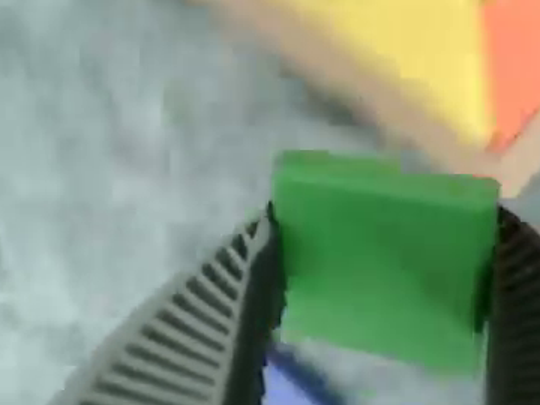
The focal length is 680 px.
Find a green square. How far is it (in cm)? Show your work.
Pixel: (380, 263)
Edge pixels: (367, 351), (390, 161)
Apparent size = √((390 - 367)² + (351 - 161)²) = 191 px
Physical size ≈ 3.6 cm
Depth = focal length · physical size / apparent size = 680 · 3.6 / 191 = 12.8 cm
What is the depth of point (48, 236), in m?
0.19
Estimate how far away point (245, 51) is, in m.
0.16
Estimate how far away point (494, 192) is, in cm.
11.3
